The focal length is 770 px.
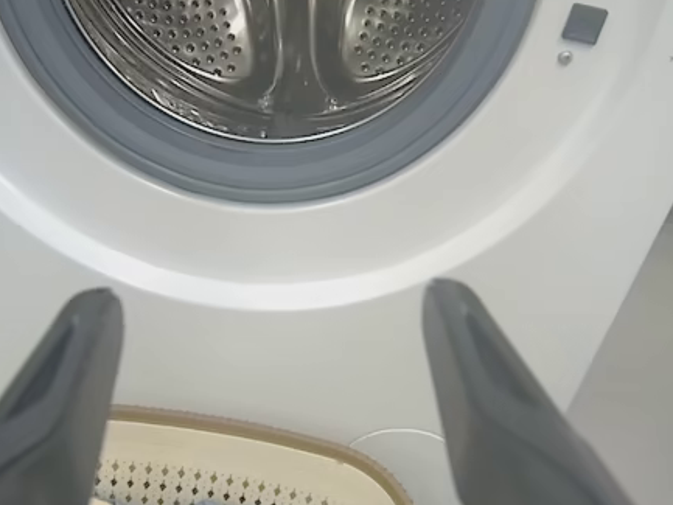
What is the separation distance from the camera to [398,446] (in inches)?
23.56

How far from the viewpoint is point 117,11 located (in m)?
0.449

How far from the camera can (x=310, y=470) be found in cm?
55.7

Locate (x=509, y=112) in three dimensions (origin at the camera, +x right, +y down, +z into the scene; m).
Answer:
(0.101, -0.082, 0.456)

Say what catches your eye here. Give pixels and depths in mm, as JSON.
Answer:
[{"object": "basket", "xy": [296, 470], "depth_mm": 559}]

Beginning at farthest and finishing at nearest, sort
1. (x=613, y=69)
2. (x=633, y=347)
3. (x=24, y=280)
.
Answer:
(x=633, y=347), (x=24, y=280), (x=613, y=69)

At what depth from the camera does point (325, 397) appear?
0.570 metres

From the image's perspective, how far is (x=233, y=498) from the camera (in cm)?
56.9

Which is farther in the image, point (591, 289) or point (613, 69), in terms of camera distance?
point (591, 289)

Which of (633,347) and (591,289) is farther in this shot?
(633,347)

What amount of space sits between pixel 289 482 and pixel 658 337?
1.905ft

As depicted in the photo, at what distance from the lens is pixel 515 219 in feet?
1.585

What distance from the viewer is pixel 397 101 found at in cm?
46.2

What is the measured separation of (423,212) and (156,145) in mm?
173

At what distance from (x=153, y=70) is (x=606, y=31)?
26.6 centimetres

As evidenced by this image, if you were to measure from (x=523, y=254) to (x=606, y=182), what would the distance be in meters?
0.067

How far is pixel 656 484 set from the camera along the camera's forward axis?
0.765m

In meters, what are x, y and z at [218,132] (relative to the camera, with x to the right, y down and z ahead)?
(-0.074, -0.075, 0.482)
